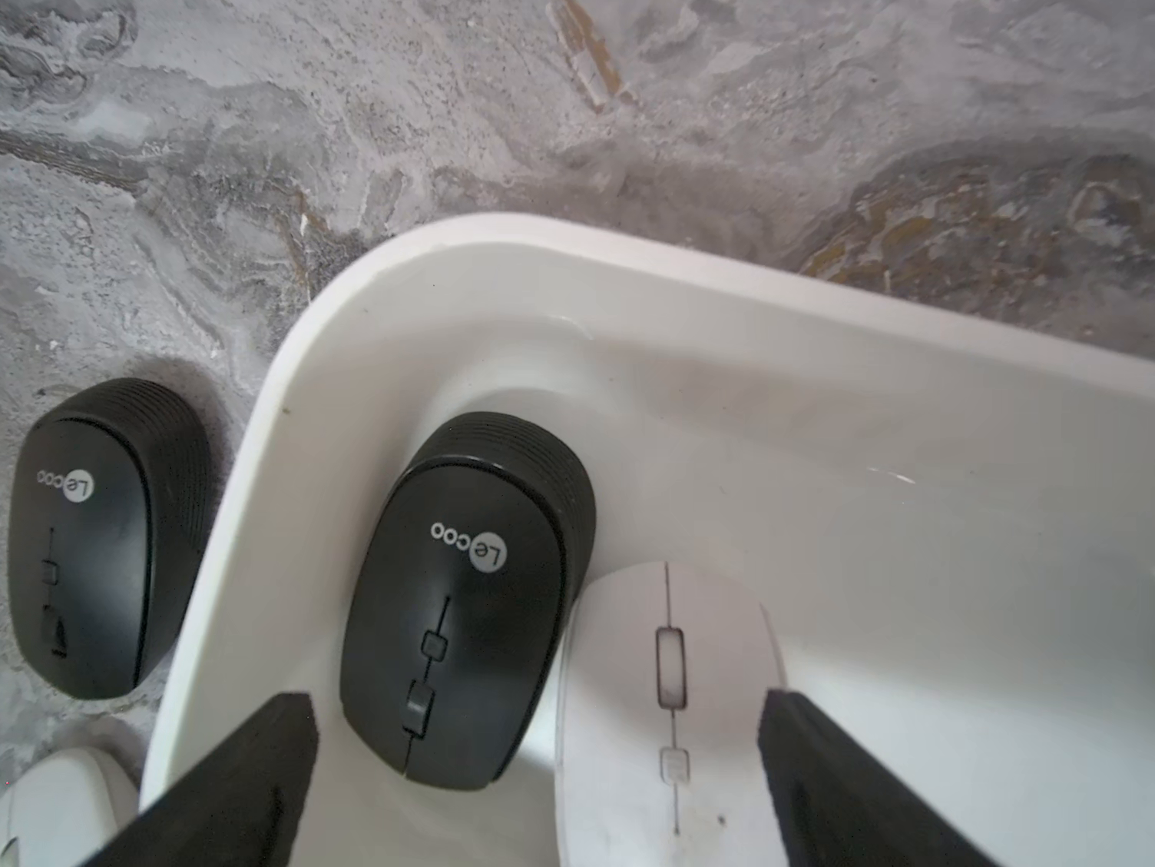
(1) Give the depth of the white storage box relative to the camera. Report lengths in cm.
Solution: 14.0 centimeters
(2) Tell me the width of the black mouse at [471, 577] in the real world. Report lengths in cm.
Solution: 5.5 centimeters
